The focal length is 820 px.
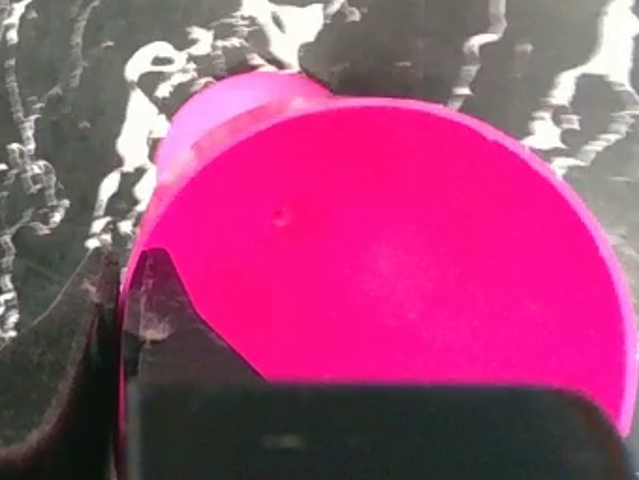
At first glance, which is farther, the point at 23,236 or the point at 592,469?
the point at 23,236

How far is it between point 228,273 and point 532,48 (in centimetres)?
13.4

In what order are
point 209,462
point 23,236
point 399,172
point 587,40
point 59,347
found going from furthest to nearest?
1. point 23,236
2. point 587,40
3. point 399,172
4. point 59,347
5. point 209,462

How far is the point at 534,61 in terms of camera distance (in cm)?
26.8

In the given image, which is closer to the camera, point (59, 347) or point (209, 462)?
point (209, 462)

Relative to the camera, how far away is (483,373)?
17.0 centimetres

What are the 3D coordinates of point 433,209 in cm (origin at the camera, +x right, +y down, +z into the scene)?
(2.3, -0.7, 18.1)

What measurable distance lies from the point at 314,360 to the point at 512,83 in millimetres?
129

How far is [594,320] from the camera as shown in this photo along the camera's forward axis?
147mm

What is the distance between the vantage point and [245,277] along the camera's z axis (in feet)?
0.63

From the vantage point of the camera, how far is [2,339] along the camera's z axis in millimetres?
348

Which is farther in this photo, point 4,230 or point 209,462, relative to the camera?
point 4,230

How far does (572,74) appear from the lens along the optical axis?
10.53 inches

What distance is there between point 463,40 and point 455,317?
122mm

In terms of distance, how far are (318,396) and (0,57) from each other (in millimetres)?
302

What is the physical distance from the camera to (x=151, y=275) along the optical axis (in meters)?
0.12

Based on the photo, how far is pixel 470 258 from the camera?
176 millimetres

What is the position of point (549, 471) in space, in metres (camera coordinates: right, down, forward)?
(0.009, 0.009, 0.035)

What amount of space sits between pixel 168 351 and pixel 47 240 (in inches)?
9.88

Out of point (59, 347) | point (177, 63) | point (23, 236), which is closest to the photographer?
point (59, 347)

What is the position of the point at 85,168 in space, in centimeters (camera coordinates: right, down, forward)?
(-9.2, -2.8, 31.0)

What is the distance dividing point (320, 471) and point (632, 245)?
0.27m

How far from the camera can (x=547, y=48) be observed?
10.46 inches
